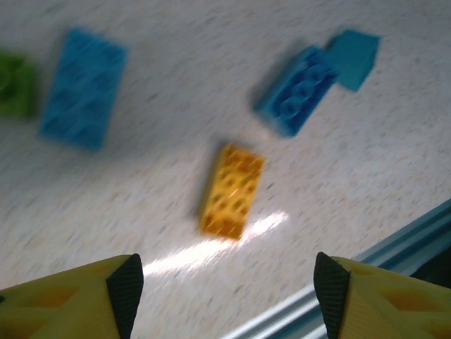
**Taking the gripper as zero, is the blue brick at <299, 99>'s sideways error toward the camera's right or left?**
right

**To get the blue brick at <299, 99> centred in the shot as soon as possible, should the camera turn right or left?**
right

